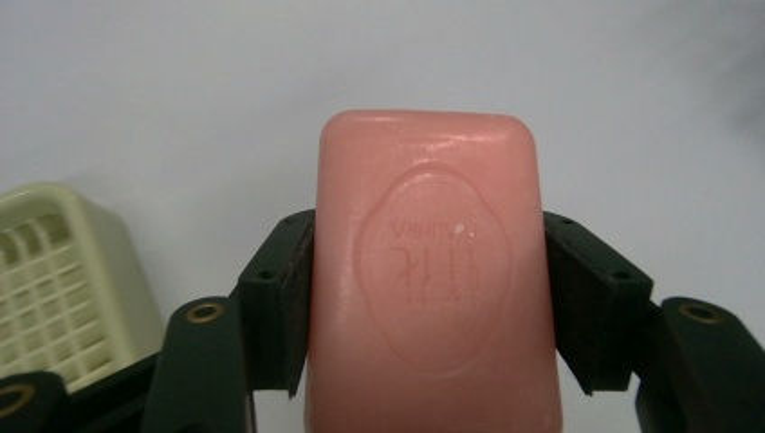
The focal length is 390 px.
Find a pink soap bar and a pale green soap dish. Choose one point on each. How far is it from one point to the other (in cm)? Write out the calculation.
Pink soap bar: at (432, 343), depth ≈ 7.5 cm
Pale green soap dish: at (80, 323), depth ≈ 15.8 cm
Gap across the image ≈ 13.4 cm
Depth gap = 15.8 - 7.5 = 8.3 cm
Total distance = √(gap across the image² + depth gap²) = √(13.4² + 8.3²) = 15.8 cm
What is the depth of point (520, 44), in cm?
25.8
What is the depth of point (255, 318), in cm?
6.8
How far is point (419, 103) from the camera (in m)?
0.23
